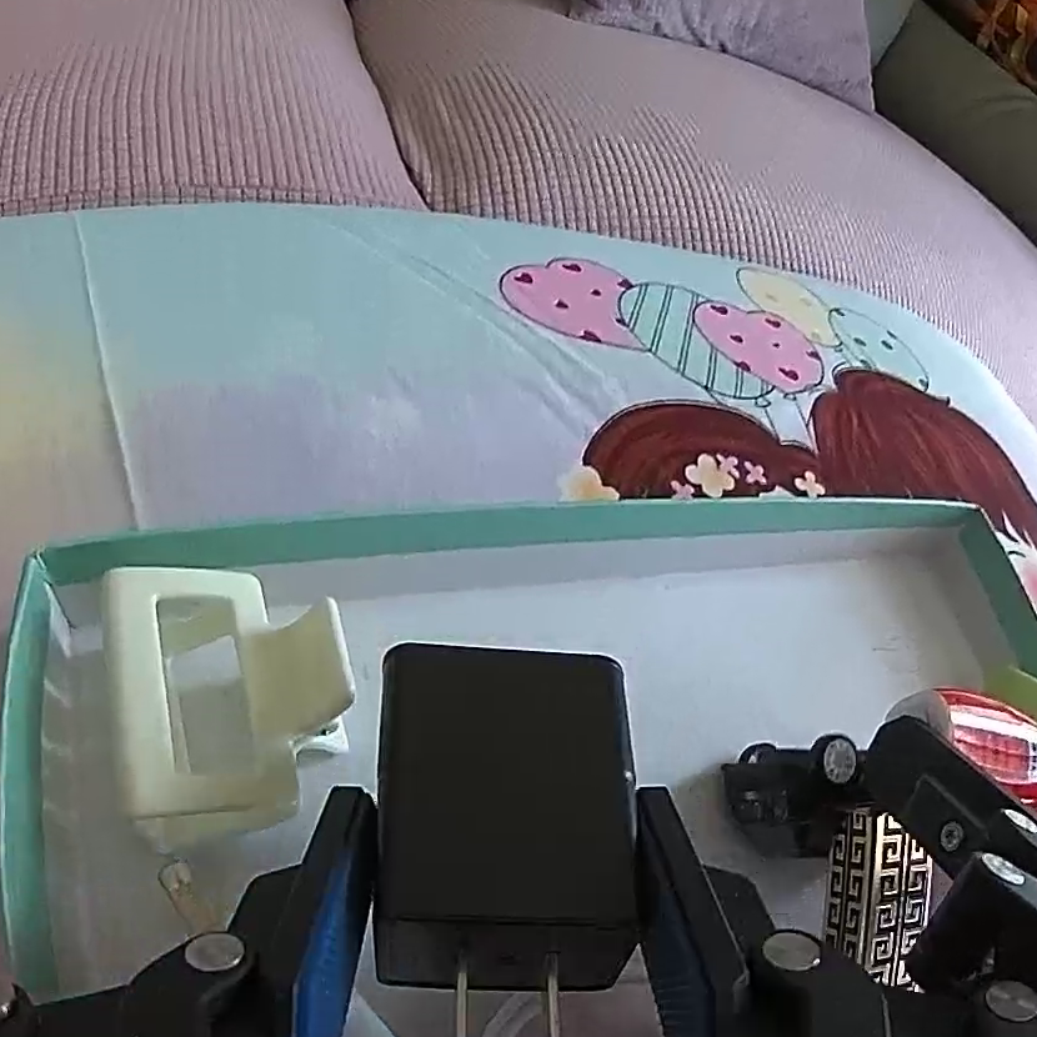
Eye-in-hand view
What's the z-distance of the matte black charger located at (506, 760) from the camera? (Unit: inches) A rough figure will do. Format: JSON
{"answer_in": 5}
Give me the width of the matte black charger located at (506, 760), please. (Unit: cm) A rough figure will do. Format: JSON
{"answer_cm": 4}
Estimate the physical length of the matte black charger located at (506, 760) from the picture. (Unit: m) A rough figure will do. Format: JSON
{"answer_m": 0.06}
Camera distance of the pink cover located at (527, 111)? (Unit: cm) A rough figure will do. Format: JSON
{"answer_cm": 39}
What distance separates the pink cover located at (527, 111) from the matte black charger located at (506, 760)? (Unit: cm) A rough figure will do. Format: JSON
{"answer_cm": 43}
